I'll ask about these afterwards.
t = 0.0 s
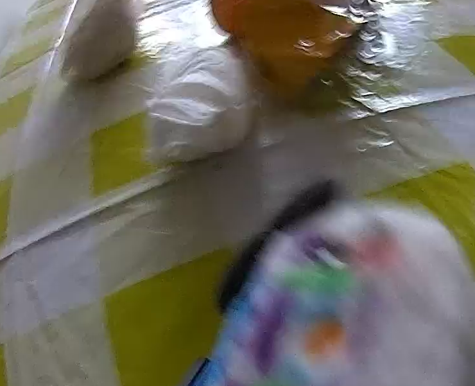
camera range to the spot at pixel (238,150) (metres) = 0.186
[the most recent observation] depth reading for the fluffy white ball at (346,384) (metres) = 0.070
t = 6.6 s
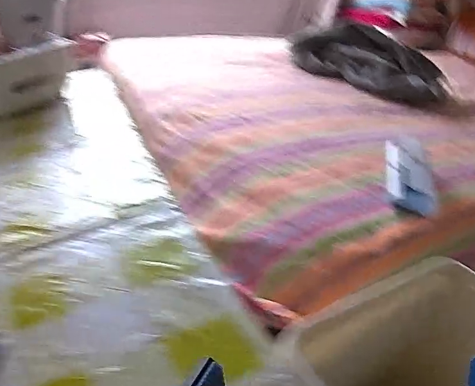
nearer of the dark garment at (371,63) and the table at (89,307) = table
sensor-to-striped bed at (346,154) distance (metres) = 0.526
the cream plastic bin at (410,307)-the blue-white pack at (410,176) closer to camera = cream plastic bin
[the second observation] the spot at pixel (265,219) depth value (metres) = 0.405
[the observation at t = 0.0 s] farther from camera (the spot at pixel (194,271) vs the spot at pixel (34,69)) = spot at pixel (34,69)
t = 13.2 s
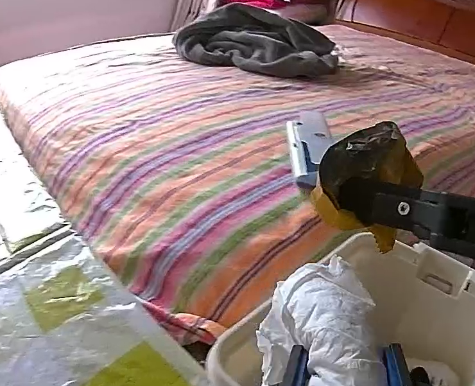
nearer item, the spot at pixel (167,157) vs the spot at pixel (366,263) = spot at pixel (366,263)
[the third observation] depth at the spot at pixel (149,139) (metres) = 0.526
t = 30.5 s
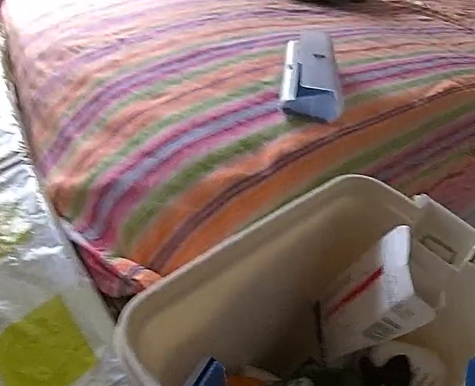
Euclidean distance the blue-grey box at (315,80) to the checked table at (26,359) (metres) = 0.304
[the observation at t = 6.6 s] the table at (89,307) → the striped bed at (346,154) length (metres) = 0.384
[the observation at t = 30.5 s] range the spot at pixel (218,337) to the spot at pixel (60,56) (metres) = 0.467
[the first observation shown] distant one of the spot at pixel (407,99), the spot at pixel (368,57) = spot at pixel (368,57)
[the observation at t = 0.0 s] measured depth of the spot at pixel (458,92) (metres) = 0.193
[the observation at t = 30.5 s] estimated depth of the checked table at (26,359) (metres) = 0.178
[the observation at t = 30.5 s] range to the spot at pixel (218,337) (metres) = 0.246
